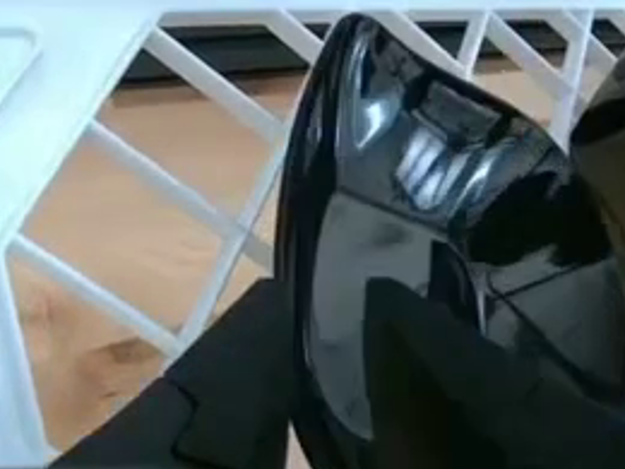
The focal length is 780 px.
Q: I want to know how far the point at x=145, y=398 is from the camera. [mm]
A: 71 mm
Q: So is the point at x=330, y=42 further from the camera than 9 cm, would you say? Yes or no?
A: yes
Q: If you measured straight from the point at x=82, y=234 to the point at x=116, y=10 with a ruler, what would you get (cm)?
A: 16.4 cm
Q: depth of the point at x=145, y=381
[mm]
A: 293 mm
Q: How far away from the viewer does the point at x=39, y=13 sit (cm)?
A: 13.5 cm
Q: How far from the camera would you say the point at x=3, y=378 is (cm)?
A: 11.5 cm
